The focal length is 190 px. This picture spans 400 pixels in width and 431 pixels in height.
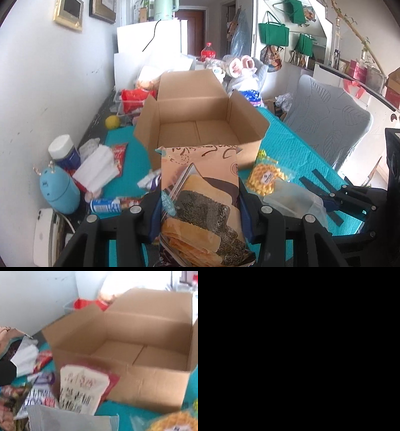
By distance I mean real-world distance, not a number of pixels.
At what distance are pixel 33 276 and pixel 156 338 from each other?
555 mm

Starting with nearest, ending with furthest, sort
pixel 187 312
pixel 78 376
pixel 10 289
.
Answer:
pixel 78 376 → pixel 187 312 → pixel 10 289

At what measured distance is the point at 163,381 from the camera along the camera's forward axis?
25.2 cm

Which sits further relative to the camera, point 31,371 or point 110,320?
point 110,320

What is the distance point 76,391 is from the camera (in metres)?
0.249

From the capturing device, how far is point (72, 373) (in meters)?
0.259

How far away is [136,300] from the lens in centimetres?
55.6

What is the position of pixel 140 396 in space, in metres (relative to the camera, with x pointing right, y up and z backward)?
(0.066, -0.070, -0.284)

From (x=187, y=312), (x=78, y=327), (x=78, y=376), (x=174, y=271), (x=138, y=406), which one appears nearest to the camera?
(x=78, y=376)

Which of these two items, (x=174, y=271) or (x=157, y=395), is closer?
(x=157, y=395)

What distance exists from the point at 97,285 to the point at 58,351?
0.502 meters

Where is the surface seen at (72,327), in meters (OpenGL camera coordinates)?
(-0.053, 0.052, -0.397)

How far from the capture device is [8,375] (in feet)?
0.417

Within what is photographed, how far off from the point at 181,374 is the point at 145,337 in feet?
0.852

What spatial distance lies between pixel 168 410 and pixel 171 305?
0.338m

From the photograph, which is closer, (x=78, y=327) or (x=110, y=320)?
(x=78, y=327)

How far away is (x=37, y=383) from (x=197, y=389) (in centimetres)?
29.3

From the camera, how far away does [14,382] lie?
40.0 cm

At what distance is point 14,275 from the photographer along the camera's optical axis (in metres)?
0.615

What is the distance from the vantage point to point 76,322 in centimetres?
41.0

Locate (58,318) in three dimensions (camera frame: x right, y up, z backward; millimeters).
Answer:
(-194, 170, -926)

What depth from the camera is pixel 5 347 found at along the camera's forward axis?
125 millimetres

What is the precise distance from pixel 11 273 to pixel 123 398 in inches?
23.33
